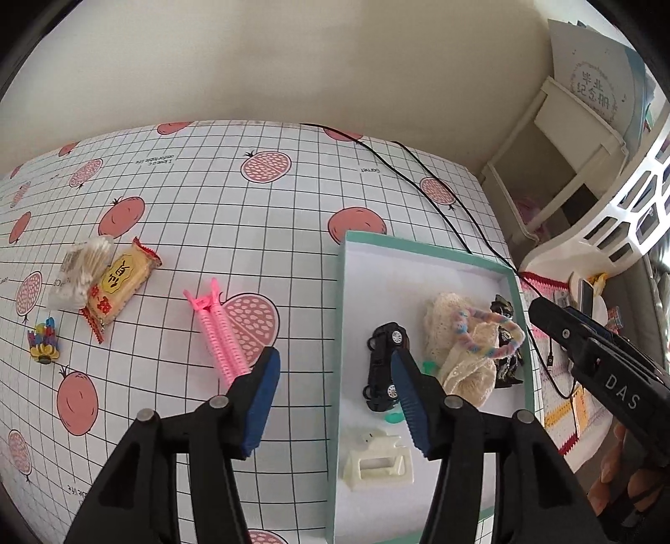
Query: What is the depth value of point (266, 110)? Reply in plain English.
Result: Seen from the camera, point (266, 110) lies at a depth of 38.4 cm.
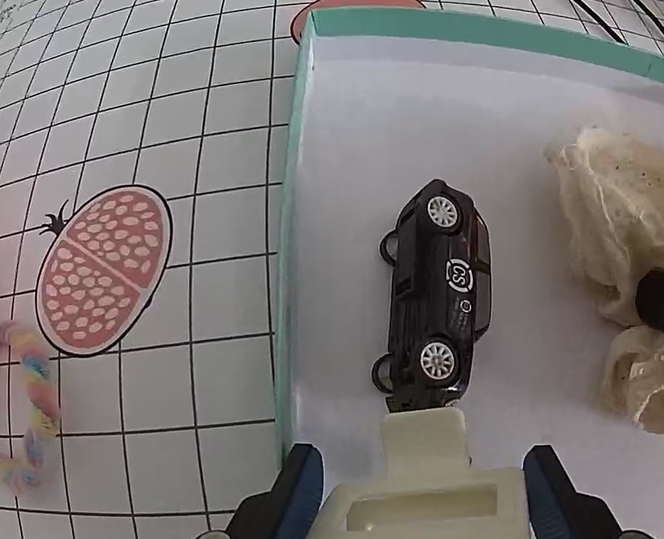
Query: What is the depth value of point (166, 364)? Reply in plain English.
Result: Seen from the camera, point (166, 364) lies at a depth of 15.3 cm.
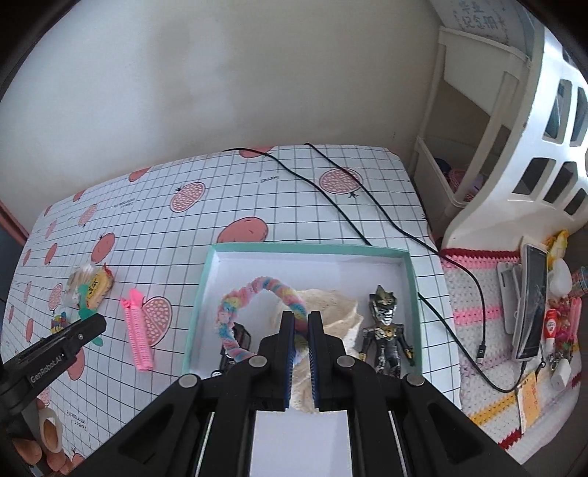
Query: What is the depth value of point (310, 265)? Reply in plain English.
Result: Seen from the camera, point (310, 265) lies at a depth of 26.0 cm.
